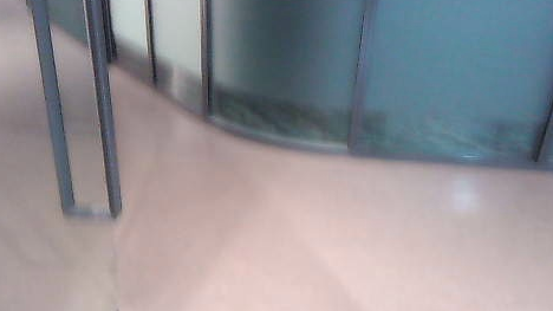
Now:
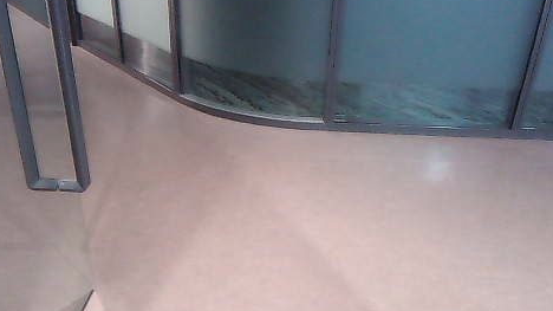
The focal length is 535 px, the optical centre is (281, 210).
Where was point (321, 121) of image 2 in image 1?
[346, 147]
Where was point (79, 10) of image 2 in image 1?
[114, 29]
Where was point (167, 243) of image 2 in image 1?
[190, 265]
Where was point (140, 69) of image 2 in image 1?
[170, 89]
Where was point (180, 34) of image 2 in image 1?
[210, 58]
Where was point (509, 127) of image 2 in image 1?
[535, 159]
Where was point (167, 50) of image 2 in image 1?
[197, 72]
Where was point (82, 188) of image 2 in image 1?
[113, 215]
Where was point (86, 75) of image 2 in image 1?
[120, 94]
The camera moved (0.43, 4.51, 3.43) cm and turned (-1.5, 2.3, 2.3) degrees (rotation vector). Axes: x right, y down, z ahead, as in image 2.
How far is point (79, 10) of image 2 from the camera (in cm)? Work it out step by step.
In image 1: (114, 29)
Lens distortion: small
With the camera's turn undone = (114, 29) rotated by (1.5, -2.3, -2.3) degrees = (81, 18)
Parallax in y = 18 - 10 = 8 px, too small to triangulate
Depth ≈ 330.4 cm
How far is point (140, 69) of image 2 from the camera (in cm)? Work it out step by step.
In image 1: (170, 89)
Lens distortion: small
With the camera's turn undone = (170, 89) rotated by (1.5, -2.3, -2.3) degrees = (141, 78)
Parallax in y = 78 - 69 = 9 px, too small to triangulate
Depth ≈ 319.3 cm
